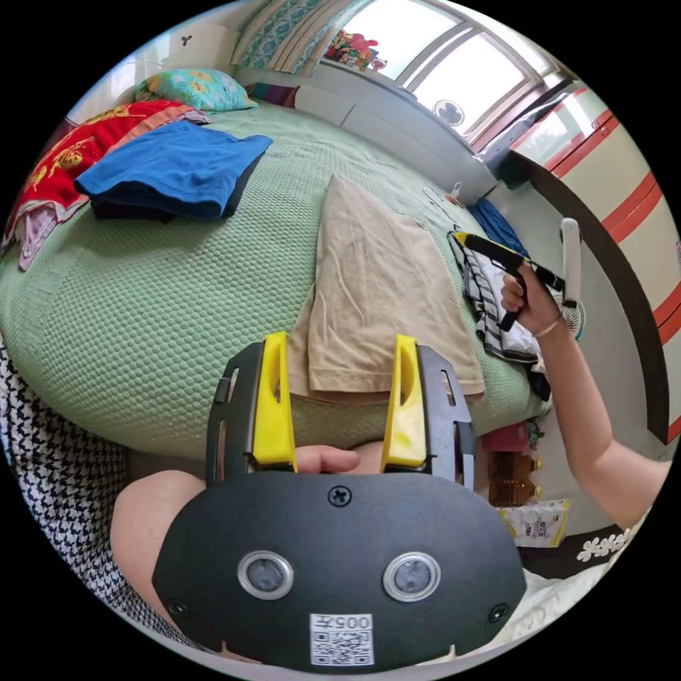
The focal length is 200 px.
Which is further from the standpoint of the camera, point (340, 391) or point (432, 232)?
point (432, 232)

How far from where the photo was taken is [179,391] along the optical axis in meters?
0.169

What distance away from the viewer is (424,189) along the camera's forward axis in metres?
1.010

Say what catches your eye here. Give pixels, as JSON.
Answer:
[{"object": "green textured cover", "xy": [163, 299]}, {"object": "beige short sleeve", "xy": [377, 299]}, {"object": "folded blue garment", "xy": [171, 171]}, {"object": "red patterned cloth", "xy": [64, 159]}]

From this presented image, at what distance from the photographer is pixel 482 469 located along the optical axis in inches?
49.37

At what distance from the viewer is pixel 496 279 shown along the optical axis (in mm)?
546

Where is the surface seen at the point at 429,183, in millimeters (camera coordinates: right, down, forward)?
(746, -1411, 1293)

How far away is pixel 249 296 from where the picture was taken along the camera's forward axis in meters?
0.237

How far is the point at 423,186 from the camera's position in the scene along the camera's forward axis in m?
1.066

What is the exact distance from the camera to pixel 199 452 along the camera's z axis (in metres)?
0.186

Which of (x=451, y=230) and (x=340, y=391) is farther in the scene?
(x=451, y=230)

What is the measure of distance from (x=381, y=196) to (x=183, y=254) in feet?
1.928

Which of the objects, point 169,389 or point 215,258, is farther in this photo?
point 215,258

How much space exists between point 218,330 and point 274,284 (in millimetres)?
98

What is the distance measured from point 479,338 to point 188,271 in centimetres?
63.7

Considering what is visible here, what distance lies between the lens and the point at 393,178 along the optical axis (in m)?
0.749

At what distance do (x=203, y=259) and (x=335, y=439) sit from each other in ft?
1.002

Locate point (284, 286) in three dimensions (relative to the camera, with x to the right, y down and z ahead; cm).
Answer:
(-8.3, -8.3, 26.2)
